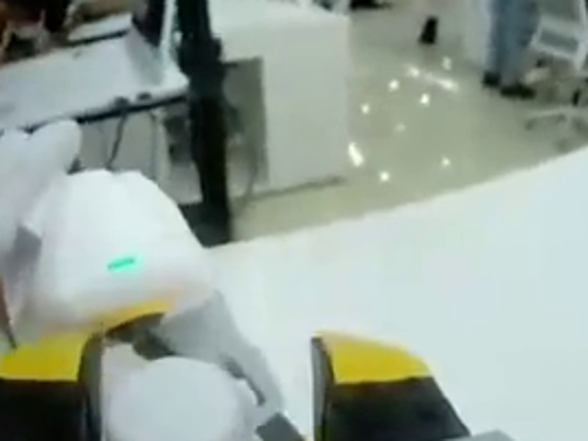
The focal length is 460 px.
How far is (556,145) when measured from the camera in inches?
97.21

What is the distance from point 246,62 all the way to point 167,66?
1.363m

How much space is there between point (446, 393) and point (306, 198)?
1.802m

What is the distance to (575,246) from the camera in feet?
1.388

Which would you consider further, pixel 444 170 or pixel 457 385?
pixel 444 170

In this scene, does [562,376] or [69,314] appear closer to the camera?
[69,314]

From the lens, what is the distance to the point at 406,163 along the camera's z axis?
2.344 m

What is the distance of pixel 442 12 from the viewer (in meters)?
4.199

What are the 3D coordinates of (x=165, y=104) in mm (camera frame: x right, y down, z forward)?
(-130, -118, 450)

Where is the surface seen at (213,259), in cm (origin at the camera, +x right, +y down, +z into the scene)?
(-7.4, 3.8, 43.4)

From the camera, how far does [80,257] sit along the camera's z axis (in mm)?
125

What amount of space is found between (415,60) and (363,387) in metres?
4.572

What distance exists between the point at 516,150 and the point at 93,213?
2.682 metres

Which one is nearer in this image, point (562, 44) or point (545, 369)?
point (545, 369)

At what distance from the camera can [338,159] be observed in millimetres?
2079

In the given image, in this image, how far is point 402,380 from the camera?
0.098 metres

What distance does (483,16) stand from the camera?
11.345 feet
